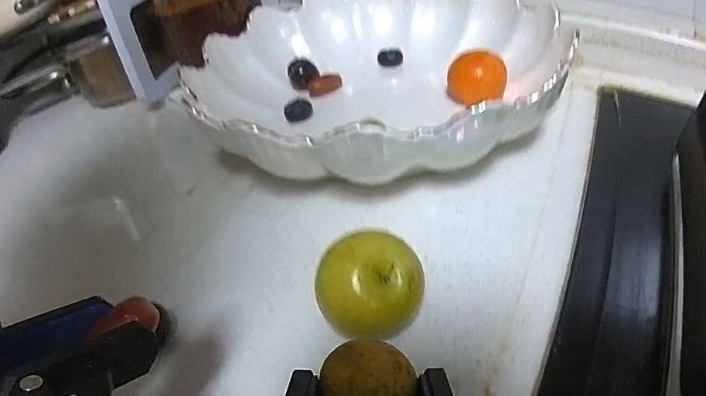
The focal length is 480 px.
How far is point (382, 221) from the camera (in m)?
0.275
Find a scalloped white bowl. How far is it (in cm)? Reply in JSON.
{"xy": [424, 157], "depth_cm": 24.4}
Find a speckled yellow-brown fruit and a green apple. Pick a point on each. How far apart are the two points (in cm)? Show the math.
Speckled yellow-brown fruit: pixel (368, 390), depth ≈ 11.1 cm
Green apple: pixel (368, 283), depth ≈ 19.4 cm
Offset in the image plane ≈ 2.1 cm
Depth offset = 19.4 − 11.1 = 8.3 cm
Total distance = √(offset in the image plane² + depth offset²) = √(2.1² + 8.3²) = 8.6 cm
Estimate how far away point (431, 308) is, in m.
0.228
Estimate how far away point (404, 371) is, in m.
0.116
